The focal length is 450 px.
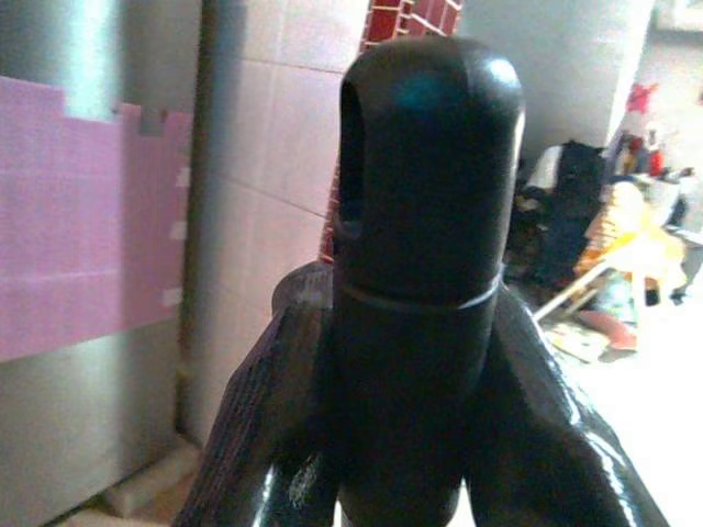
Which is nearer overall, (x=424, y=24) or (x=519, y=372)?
(x=519, y=372)

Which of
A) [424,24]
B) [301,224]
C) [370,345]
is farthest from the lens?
[301,224]

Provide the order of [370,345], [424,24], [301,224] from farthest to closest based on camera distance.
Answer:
[301,224]
[424,24]
[370,345]

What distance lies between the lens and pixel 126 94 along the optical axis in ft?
2.31

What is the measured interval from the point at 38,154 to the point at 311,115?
414mm

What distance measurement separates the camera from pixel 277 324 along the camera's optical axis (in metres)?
0.07

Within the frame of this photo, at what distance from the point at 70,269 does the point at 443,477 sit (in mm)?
791

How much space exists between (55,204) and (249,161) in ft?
1.13

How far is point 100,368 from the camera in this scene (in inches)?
32.26

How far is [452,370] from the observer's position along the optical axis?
6.1 centimetres

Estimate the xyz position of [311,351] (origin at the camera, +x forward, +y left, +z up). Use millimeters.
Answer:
(63, 6, -13)

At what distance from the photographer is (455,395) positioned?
0.06 meters

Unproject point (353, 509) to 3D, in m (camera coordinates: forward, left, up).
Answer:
(0.076, 0.000, -0.043)

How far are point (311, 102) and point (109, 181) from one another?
358mm

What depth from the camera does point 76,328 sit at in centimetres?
75.4

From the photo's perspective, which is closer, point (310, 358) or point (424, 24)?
point (310, 358)

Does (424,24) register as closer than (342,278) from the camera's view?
No

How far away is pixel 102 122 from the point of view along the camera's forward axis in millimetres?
685

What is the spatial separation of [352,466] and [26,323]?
0.80 m

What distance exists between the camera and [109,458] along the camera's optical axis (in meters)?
0.90

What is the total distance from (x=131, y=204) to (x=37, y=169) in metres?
0.15

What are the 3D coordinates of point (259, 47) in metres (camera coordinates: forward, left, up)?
(0.823, 0.168, 0.390)

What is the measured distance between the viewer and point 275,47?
0.81 meters
